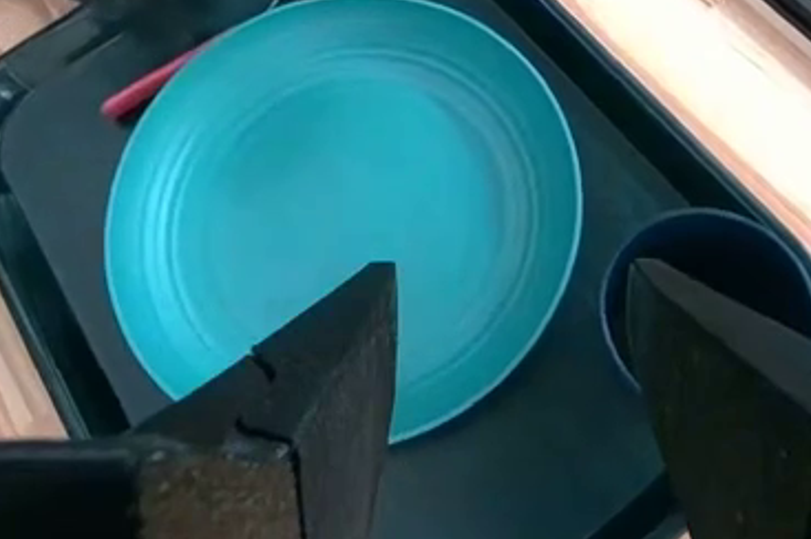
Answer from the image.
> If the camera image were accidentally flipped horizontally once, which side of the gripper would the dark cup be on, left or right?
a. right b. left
b.
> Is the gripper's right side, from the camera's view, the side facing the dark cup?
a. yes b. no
a.
